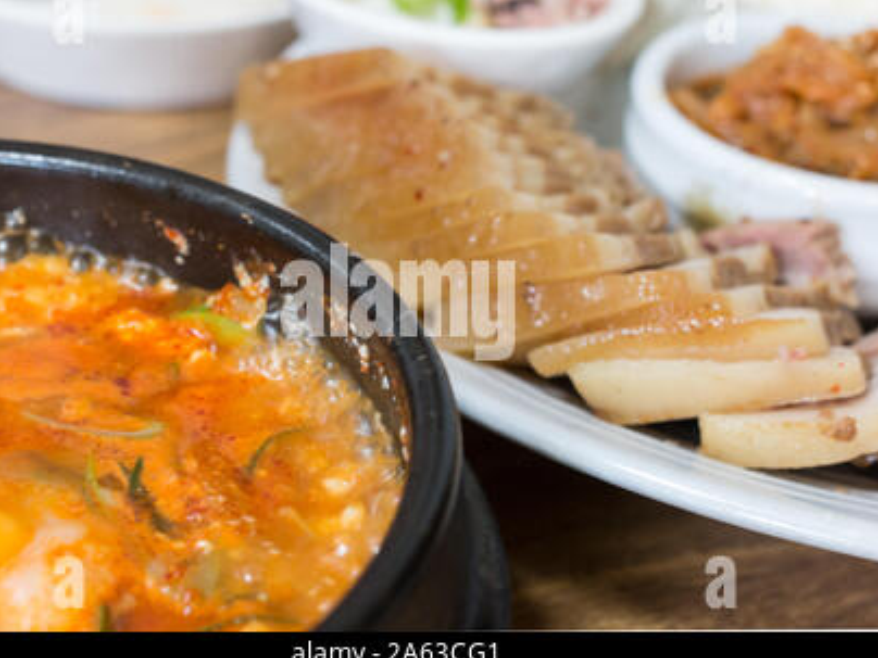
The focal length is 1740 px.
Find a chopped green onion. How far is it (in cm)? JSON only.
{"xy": [216, 326], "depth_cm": 43.3}
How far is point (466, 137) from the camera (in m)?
0.544
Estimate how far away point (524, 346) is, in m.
0.509
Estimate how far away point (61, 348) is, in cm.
42.7
